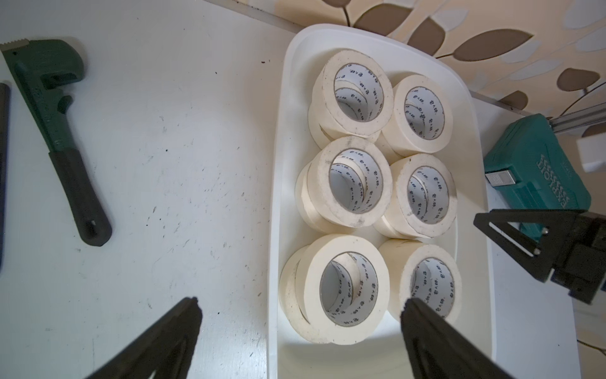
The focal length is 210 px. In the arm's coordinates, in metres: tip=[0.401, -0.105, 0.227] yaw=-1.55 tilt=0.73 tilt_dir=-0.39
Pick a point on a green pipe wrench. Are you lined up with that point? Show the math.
Green pipe wrench: pixel (57, 66)
Spot straight below the gripper: (250, 256)
Error right in the picture ≈ -0.221 m
Error up in the picture ≈ 0.201 m
Picture right, in the arm's axes = (cos(yaw), sin(yaw)) = (cos(-1.55), sin(-1.55)) = (0.021, -1.000)
Picture up, in the arm's axes = (-sin(yaw), cos(yaw)) = (1.000, 0.021)
Move = error right · picture right + error up · picture up = -0.221 · (0.021, -1.000) + 0.201 · (1.000, 0.021) = (0.196, 0.225) m
Goal = tip + move = (0.401, -0.105) + (0.196, 0.225) = (0.597, 0.120) m
Length of the move = √(0.196² + 0.225²) = 0.298 m
Lined up (within 0.02 m)? 0.298 ≥ 0.02, so no
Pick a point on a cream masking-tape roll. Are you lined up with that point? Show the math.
Cream masking-tape roll: pixel (346, 322)
Spot straight below the gripper: (250, 256)
Error right in the picture ≈ 0.107 m
Error up in the picture ≈ -0.069 m
Picture right, in the arm's axes = (cos(yaw), sin(yaw)) = (cos(-1.55), sin(-1.55)) = (0.021, -1.000)
Picture up, in the arm's axes = (-sin(yaw), cos(yaw)) = (1.000, 0.021)
Move = error right · picture right + error up · picture up = 0.107 · (0.021, -1.000) + (-0.069) · (1.000, 0.021) = (-0.067, -0.108) m
Goal = tip + move = (0.401, -0.105) + (-0.067, -0.108) = (0.334, -0.213) m
Length of the move = √((-0.067)² + (-0.108)²) = 0.127 m
Lined up (within 0.02 m)? 0.127 ≥ 0.02, so no
